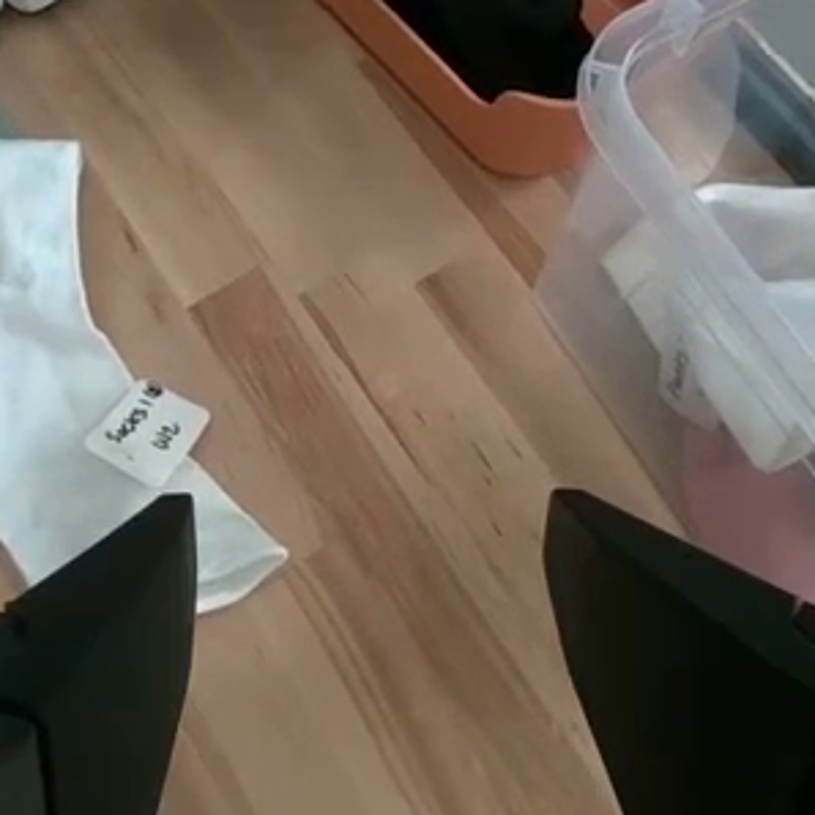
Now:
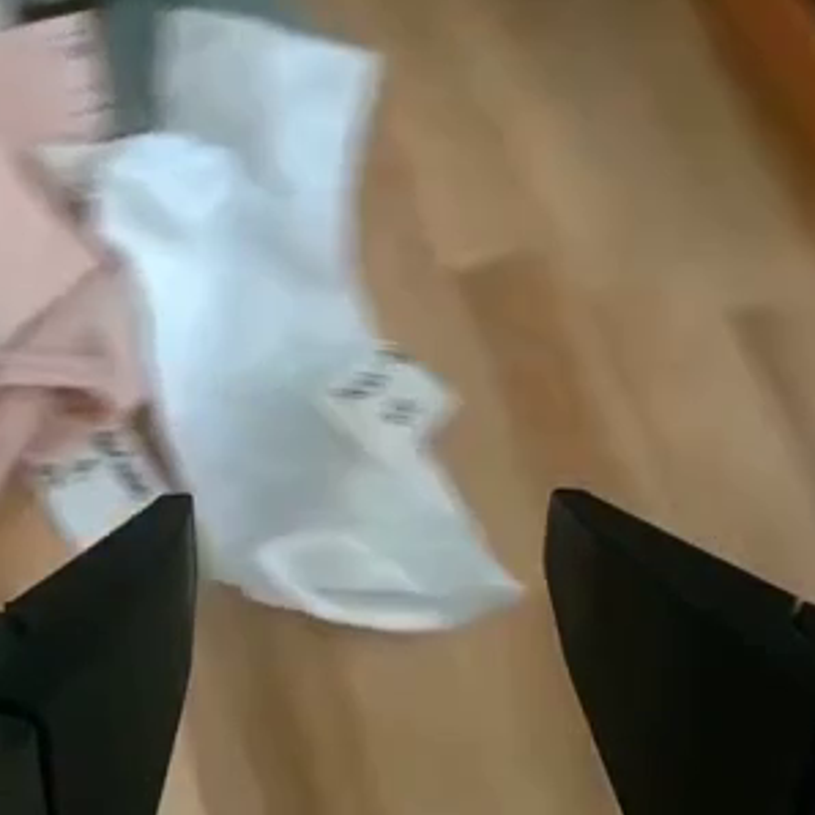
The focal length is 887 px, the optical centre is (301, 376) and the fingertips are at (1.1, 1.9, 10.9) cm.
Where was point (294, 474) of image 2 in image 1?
[88, 511]
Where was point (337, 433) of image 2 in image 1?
[118, 468]
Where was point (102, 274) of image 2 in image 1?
out of view
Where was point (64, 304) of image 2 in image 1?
out of view
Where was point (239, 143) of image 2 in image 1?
out of view
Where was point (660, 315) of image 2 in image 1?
[362, 298]
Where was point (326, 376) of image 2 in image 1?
[99, 423]
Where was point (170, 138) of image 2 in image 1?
out of view
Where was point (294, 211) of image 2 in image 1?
[37, 296]
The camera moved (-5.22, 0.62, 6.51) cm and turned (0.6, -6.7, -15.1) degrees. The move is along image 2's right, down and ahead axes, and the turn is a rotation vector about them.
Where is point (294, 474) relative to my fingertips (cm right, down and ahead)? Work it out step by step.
Same point in image 1: (88, 511)
Lens distortion: small
Corrected for the turn = (88, 511) rotated by (-0.6, 6.7, 15.1) degrees = (166, 472)
Shift in x = 166 - 294 = -128 px
Pixels from centre = 166 - 301 = -135 px
Depth = (focal length * move right - pixels from centre * move ahead) / shift = (887 * (-5.22) - (-135) * 6.51) / (-128) = (-4630.14 - (-878.85)) / (-128) = -3751.29 / (-128) = 29.3 cm
Right of the camera = (x - centre x) * depth / focal length = (294 - 301) * 29.3 / 887 = -0.2 cm
Down from the camera = (y - centre y) * depth / focal length = (474 - 376) * 29.3 / 887 = 3.2 cm
From the fingertips = (right, down, depth) - fingertips = (-0.2, 3.2, 29.3) - (1.1, 1.9, 10.9) = (-1.3, 1.3, 18.4) cm
Would the fingertips close on that exact spot? no
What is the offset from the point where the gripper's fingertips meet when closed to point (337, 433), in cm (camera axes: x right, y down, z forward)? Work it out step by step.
Same point in image 1: (118, 468)
Lens distortion: small
Corrected for the turn = (118, 468) rotated by (-0.6, 6.7, 15.1) degrees = (204, 439)
Shift in x = 204 - 337 = -133 px
Pixels from centre = 204 - 301 = -97 px
Depth = (focal length * move right - pixels from centre * move ahead) / shift = (887 * (-5.22) - (-97) * 6.51) / (-133) = (-4630.14 - (-631.47)) / (-133) = -3998.67 / (-133) = 30.1 cm
Right of the camera = (x - centre x) * depth / focal length = (337 - 301) * 30.1 / 887 = 1.2 cm
Down from the camera = (y - centre y) * depth / focal length = (433 - 376) * 30.1 / 887 = 1.9 cm
From the fingertips = (right, down, depth) - fingertips = (1.2, 1.9, 30.1) - (1.1, 1.9, 10.9) = (0.1, 0.0, 19.2) cm
Would the fingertips close on that exact spot? no
